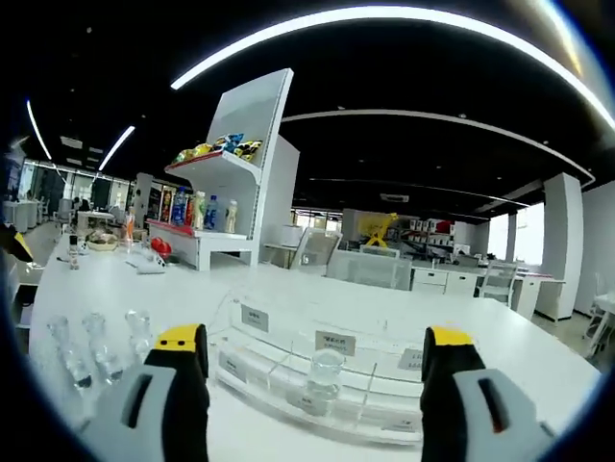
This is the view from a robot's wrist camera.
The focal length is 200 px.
Can you tell how far the spot at pixel (344, 380) is from the camera? In cm, please. 18.5 cm
The spot at pixel (162, 226) further away than the spot at pixel (160, 295)? Yep
What's the distance between the spot at pixel (222, 200) and the spot at pixel (430, 245)? In cm, please. 550.9 cm
Report the point-to-point distance between the spot at pixel (237, 232) and the spot at pixel (160, 295). In cm, please. 69.4 cm
